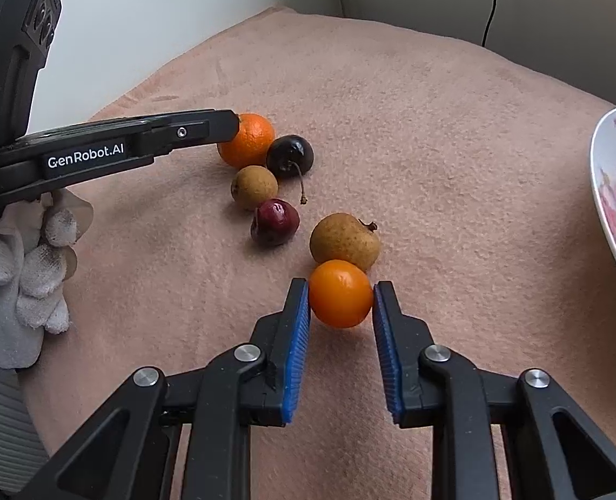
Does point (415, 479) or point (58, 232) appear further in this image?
point (58, 232)

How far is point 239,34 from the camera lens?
0.34 m

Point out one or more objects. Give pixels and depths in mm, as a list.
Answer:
- larger longan (344, 241): 139 mm
- dark cherry (289, 155): 184 mm
- red cherry (275, 221): 159 mm
- small longan (254, 187): 175 mm
- floral bowl (615, 167): 117 mm
- small orange kumquat (340, 299): 121 mm

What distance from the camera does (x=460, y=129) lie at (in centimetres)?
18.2

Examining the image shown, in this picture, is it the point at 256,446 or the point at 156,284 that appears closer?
the point at 256,446

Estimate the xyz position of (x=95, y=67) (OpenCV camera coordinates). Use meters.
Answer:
(-0.244, -0.190, 0.273)

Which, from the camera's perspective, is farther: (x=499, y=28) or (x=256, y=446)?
(x=499, y=28)

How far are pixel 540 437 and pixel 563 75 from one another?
42.0 centimetres

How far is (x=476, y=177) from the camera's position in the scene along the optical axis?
162 millimetres

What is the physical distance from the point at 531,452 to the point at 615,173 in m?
0.16

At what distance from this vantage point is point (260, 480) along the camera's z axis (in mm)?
111

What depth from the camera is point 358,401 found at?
0.12 metres

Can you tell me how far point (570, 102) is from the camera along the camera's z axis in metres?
0.17

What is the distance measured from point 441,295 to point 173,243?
0.15 m

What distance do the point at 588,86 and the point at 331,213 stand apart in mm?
366

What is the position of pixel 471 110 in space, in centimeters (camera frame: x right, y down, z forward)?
(10.9, -9.1, 18.8)

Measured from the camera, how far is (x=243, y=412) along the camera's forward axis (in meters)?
0.07

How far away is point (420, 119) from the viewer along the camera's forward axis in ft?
0.64
